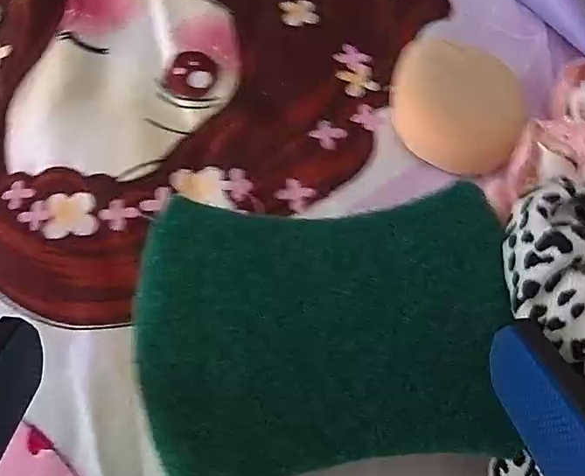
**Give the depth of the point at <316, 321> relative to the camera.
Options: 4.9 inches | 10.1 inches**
4.9 inches

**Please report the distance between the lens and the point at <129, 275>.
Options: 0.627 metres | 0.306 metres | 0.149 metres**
0.149 metres

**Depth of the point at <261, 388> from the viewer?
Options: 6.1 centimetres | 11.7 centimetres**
11.7 centimetres

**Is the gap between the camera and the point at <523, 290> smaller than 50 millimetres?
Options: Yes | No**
No

